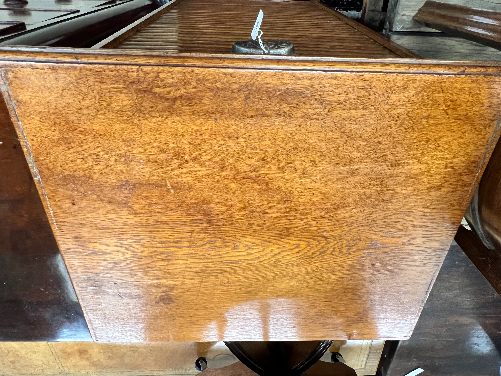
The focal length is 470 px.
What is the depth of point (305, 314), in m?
0.64
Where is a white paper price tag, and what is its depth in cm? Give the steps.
Location: (257, 25)
Edges: (252, 39), (262, 10)
Size in pixels = √((262 - 252)² + (39 - 10)²) = 31 px
Physical size ≈ 3.3 cm
Depth = focal length × physical size / size in pixels = 470 × 3.3 / 31 = 50.0 cm
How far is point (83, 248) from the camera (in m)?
0.56
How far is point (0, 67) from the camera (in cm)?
43.7
